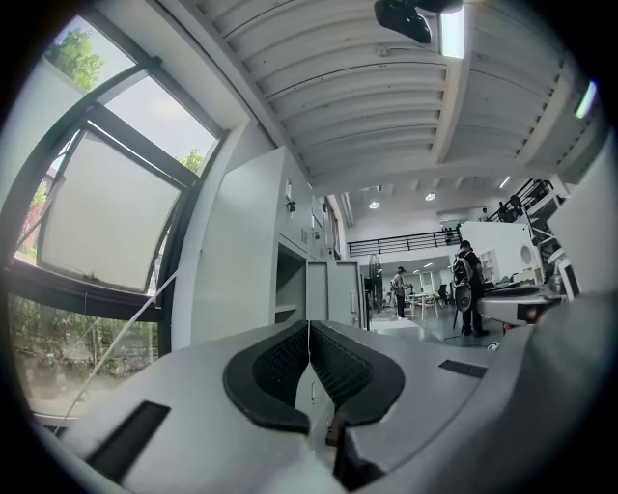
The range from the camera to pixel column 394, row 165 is 162 cm.
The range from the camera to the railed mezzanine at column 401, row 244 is 591 cm.
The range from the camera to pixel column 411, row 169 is 152 cm.
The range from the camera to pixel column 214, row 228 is 59 cm.
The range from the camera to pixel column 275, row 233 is 45 cm.
